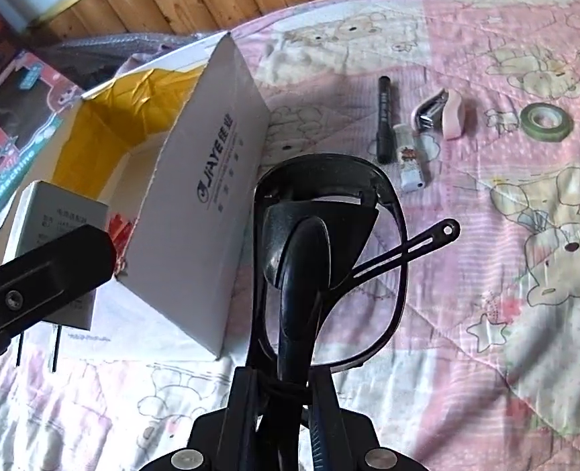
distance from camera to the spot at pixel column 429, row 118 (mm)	355
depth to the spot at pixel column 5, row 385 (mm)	373
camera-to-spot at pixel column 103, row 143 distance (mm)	500
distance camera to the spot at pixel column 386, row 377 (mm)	247
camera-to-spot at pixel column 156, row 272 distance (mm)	244
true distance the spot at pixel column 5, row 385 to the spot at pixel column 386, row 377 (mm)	420
